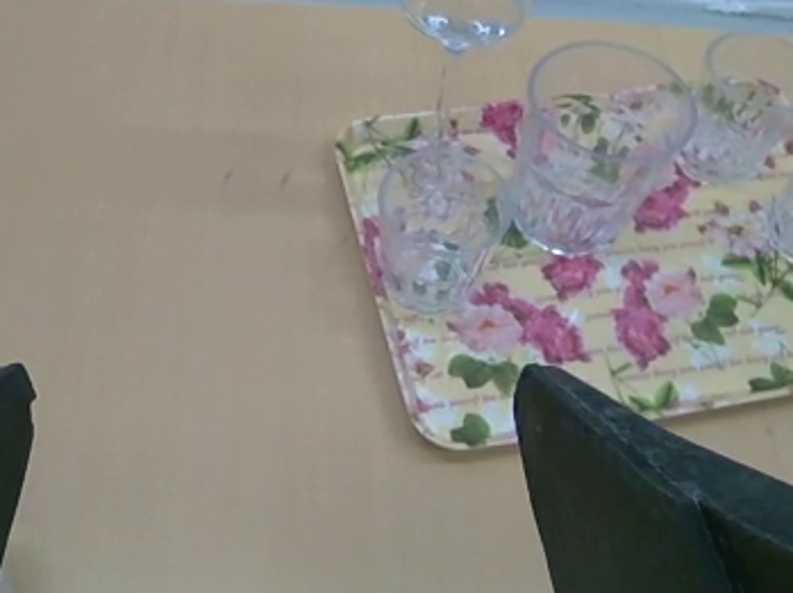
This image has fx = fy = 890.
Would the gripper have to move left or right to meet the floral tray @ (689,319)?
right

